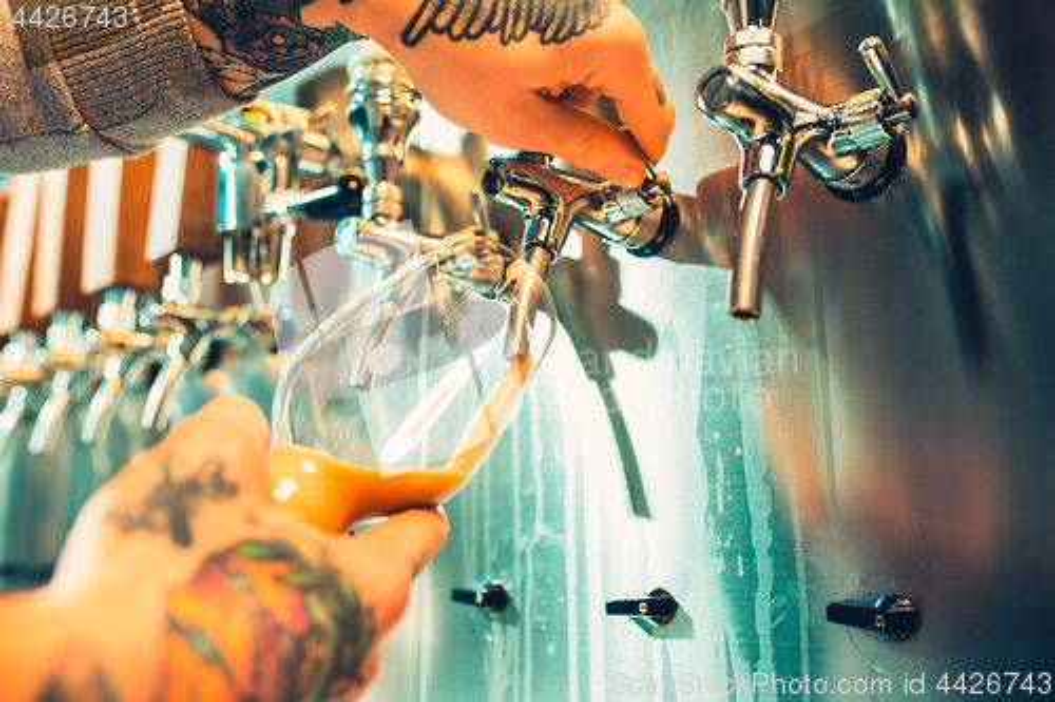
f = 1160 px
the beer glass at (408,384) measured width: 8 centimeters
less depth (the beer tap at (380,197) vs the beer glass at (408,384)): The beer glass
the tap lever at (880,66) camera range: 39 centimeters
